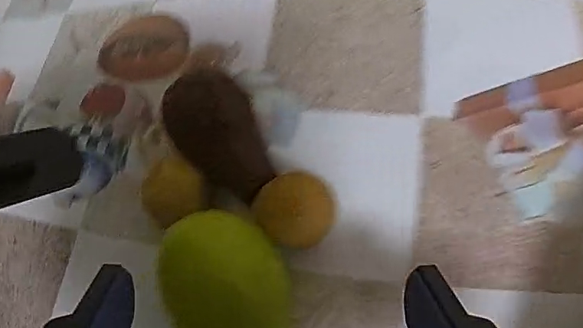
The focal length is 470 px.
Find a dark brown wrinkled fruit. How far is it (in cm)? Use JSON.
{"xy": [218, 133], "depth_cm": 15.9}
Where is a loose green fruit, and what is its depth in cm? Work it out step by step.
Pixel: (226, 287)
Opposite edges: (172, 320), (284, 265)
Span in the image = √((284 − 172)² + (320 − 265)²) = 125 px
Physical span ≈ 3.6 cm
Distance = focal length × physical span / span in the image = 470 × 3.6 / 125 = 13.5 cm
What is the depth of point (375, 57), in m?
0.180
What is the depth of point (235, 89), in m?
0.166
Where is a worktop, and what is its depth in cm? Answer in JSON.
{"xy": [345, 30], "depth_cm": 19.0}
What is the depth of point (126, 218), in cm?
18.2
